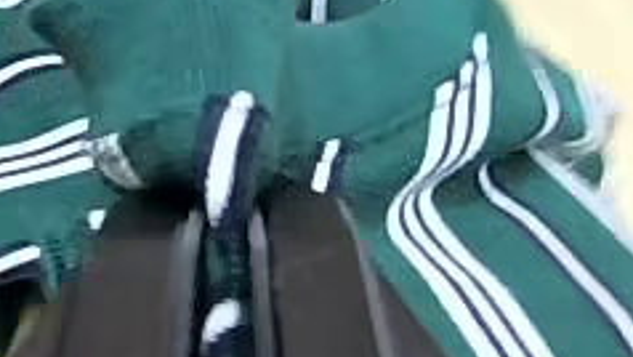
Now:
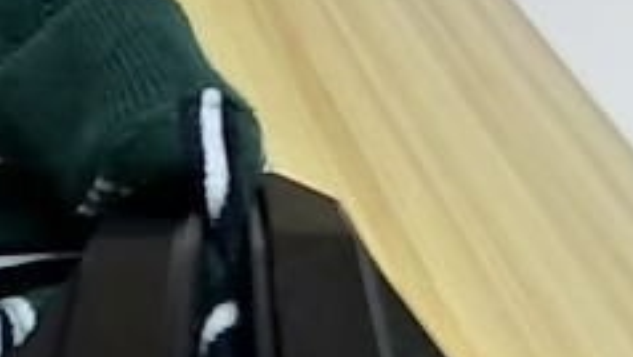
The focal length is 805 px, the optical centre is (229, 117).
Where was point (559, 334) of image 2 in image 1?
out of view
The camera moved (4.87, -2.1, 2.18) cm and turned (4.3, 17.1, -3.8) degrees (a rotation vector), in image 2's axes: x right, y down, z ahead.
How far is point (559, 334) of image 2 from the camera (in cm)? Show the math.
Same point in image 1: out of view, so can't triangulate
Depth ≈ 42.5 cm
